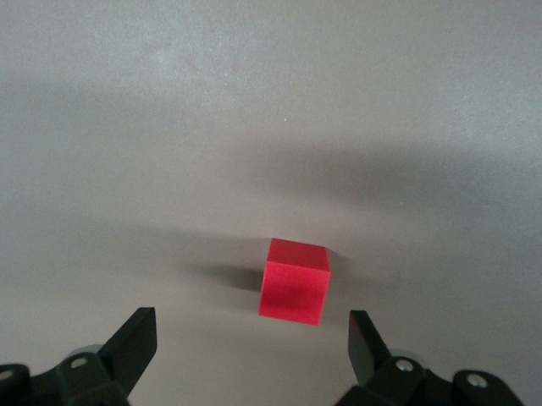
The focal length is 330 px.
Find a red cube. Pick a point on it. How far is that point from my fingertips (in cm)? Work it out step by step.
Where the fingertips would meet: pixel (252, 330), depth ≈ 16.4 cm
Red cube: pixel (296, 275), depth ≈ 16.2 cm
Forward = object depth - fingertip depth = 16.2 - 16.4 = -0.2 cm
Right of the fingertips ≈ 2.2 cm
Down from the fingertips ≈ -2.8 cm
Distance = sqrt(forward^2 + right^2 + down^2) = sqrt((-0.2)^2 + 2.2^2 + (-2.8)^2) = 3.6 cm
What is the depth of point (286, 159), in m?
0.18
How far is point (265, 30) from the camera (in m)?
0.17
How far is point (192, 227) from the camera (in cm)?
20.0
